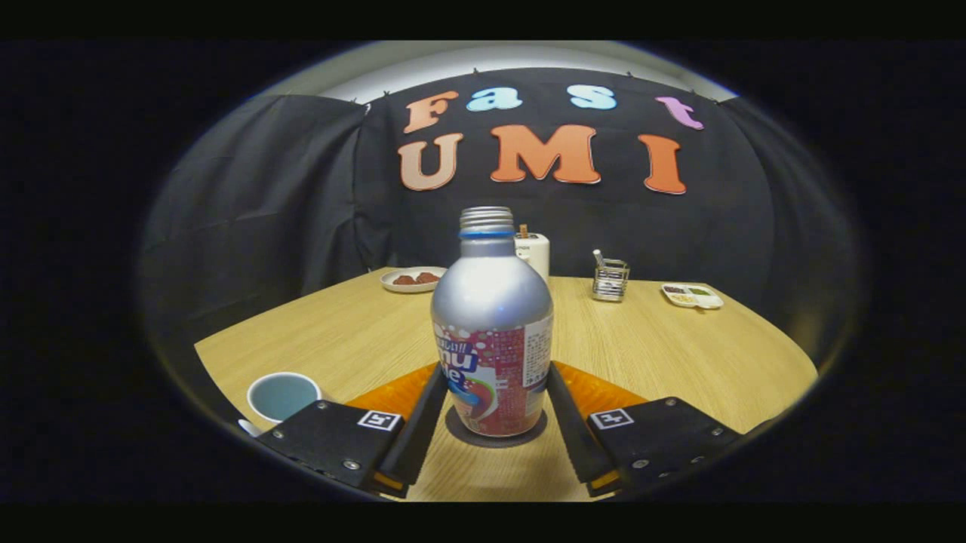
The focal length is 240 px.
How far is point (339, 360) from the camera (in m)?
0.285
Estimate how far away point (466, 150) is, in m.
0.793
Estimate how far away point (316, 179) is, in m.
0.806
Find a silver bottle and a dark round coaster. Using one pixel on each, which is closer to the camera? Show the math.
Silver bottle: at (493, 323), depth ≈ 10.8 cm
Dark round coaster: at (501, 442), depth ≈ 16.0 cm
Depths: 10.8 < 16.0
Answer: silver bottle
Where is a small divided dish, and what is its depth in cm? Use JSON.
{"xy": [692, 296], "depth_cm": 43.3}
